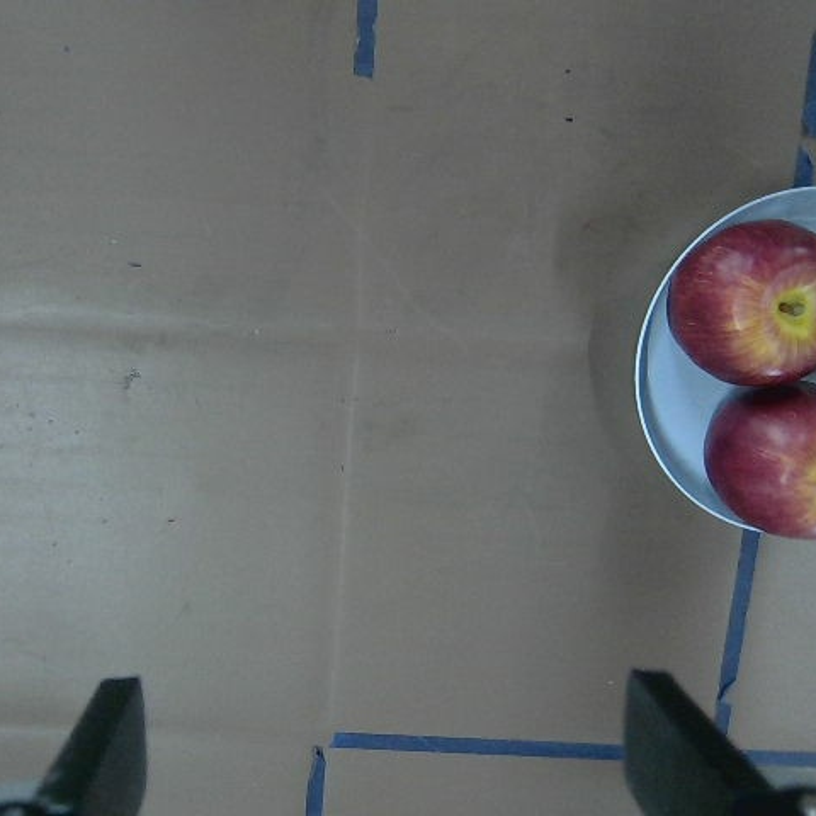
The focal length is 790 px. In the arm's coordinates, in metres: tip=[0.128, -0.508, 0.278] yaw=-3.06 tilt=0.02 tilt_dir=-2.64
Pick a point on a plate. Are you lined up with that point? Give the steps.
Plate: at (670, 424)
Where the gripper would land: (339, 467)
Gap right in the picture ≈ 0.177 m
Gap up in the picture ≈ 0.021 m
Picture right, in the arm's axes = (cos(yaw), sin(yaw)) = (cos(-3.06), sin(-3.06)) = (-0.997, -0.082)
Picture up, in the arm's axes = (-sin(yaw), cos(yaw)) = (0.082, -0.997)
Move = gap right · picture right + gap up · picture up = 0.177 · (-0.997, -0.082) + 0.021 · (0.082, -0.997) = (-0.175, -0.035) m
Goal = tip + move = (0.128, -0.508) + (-0.175, -0.035) = (-0.047, -0.543) m
Distance to move = √((-0.175)² + (-0.035)²) = 0.178 m
Lined up (within 0.02 m)? 0.178 ≥ 0.02, so no
